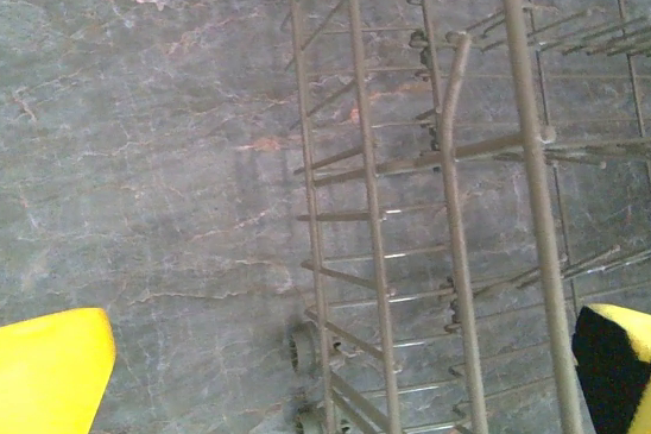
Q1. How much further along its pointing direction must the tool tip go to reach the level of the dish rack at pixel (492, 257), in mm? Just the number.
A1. 248

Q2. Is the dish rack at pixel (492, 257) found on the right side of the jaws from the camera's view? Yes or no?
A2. Yes

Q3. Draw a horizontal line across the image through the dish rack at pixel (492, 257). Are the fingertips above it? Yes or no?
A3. No

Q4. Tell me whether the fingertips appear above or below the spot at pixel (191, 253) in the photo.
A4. Below

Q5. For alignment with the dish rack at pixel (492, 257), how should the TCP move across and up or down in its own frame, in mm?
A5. right 127, down 174

